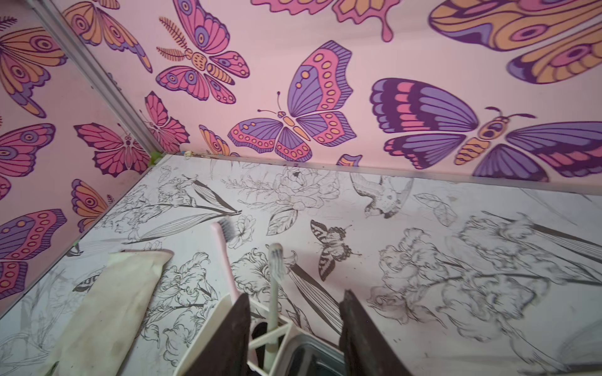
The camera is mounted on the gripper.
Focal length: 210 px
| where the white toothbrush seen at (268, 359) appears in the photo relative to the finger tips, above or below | below |
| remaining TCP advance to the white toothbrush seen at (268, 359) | 2.5 centimetres |
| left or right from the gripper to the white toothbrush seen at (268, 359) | left |
